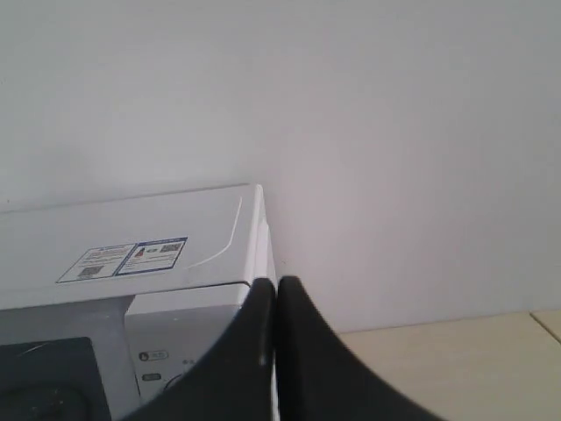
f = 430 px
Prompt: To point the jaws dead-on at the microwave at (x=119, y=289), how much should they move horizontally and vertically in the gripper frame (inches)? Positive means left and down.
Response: (4.4, 4.0)

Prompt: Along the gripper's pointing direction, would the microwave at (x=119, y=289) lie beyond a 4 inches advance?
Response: Yes

